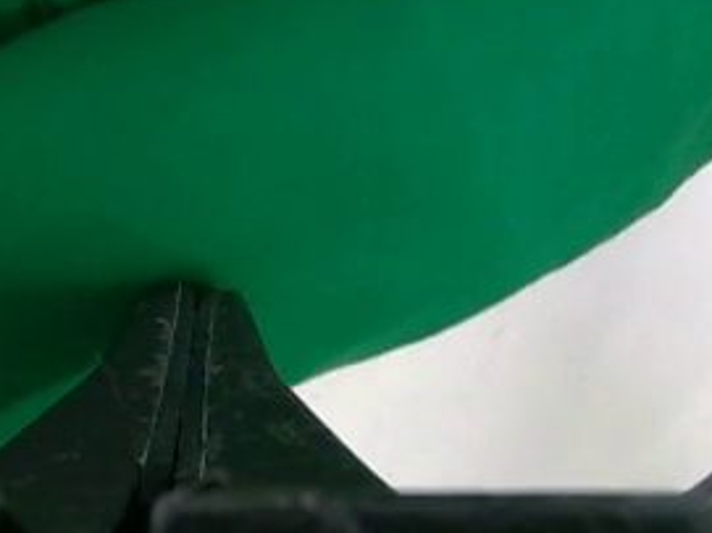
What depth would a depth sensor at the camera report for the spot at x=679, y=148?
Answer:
0.215 m.
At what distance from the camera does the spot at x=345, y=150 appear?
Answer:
0.158 m.
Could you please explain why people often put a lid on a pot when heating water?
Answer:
A lid traps heat and steam, so the water comes to the boil faster and uses less energy.
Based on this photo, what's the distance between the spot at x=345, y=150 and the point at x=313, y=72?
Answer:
0.013 m.
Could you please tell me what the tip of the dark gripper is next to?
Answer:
The tip of the dark gripper is next to the large green item.
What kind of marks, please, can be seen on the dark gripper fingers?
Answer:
Scratches
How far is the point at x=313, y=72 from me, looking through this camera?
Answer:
0.154 m.
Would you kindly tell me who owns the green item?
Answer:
I'm sorry, but the photo doesn't show who owns it.
